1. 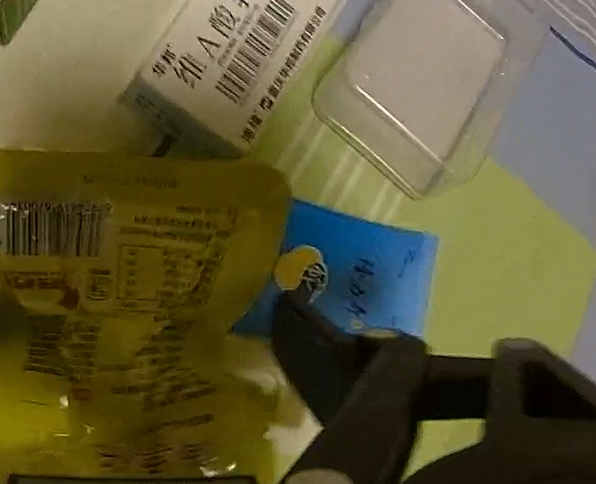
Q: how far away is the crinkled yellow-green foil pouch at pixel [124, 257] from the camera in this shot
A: 14.7 cm
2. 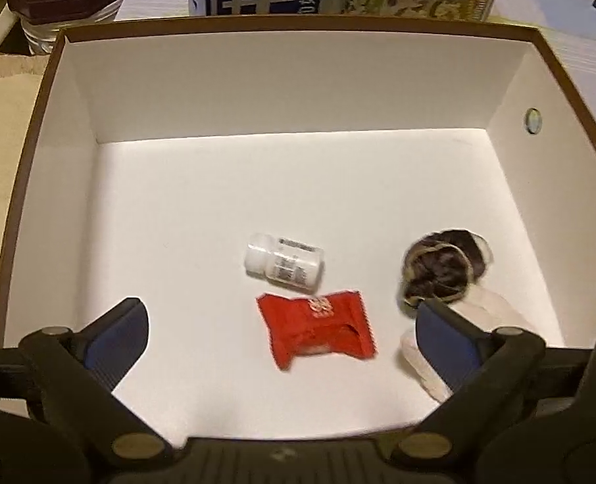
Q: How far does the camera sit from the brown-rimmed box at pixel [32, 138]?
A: 23.1 cm
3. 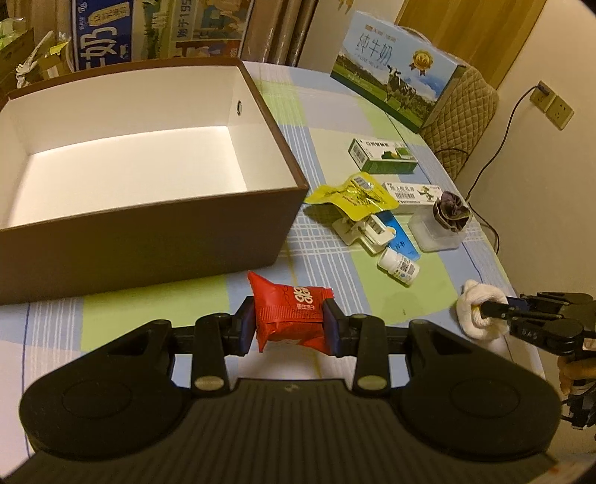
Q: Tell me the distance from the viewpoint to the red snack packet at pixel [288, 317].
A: 13.3 cm
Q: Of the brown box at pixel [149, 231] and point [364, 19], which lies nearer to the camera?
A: the brown box at pixel [149, 231]
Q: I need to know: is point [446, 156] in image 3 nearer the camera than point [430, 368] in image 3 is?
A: no
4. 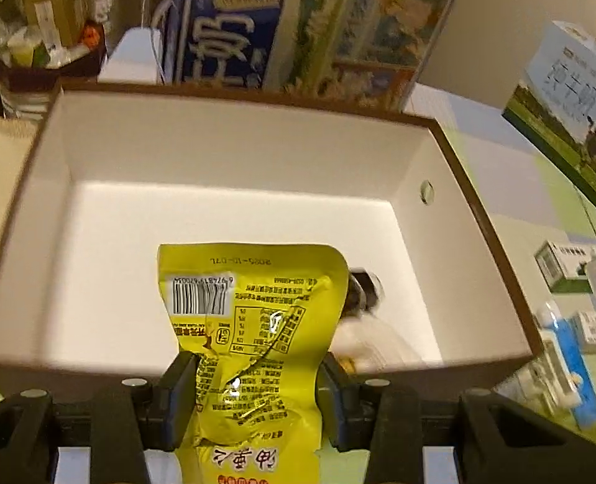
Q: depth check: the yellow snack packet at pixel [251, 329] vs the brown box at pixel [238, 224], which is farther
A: the brown box
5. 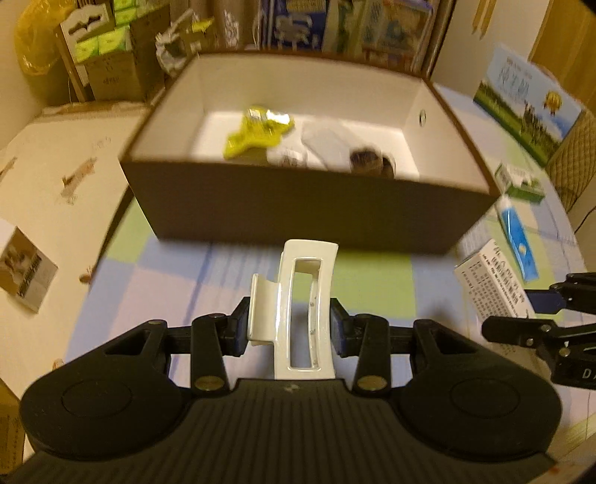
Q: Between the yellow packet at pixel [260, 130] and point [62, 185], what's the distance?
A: 76.5 cm
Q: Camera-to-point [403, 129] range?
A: 42.5 cm
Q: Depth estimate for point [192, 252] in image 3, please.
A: 21.7 cm
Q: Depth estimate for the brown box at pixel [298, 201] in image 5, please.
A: 22.5 cm
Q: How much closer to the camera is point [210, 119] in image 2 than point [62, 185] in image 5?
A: 30.0 cm
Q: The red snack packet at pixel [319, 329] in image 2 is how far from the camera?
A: 29.5 cm
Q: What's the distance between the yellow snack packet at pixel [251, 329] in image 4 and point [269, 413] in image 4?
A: 2.7 cm
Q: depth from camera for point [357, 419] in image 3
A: 4.8 cm
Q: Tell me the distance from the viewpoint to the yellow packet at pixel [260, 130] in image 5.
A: 36.5 cm
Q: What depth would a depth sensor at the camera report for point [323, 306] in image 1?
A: 19.8 cm
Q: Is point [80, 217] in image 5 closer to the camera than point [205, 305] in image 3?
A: no
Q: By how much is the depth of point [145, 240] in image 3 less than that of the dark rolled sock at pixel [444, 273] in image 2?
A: 11.7 cm
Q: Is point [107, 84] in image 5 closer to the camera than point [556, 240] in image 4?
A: no
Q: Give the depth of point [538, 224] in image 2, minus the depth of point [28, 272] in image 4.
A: 7.3 cm
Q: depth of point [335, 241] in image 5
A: 28.1 cm
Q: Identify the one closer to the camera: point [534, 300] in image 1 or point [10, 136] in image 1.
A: point [10, 136] in image 1
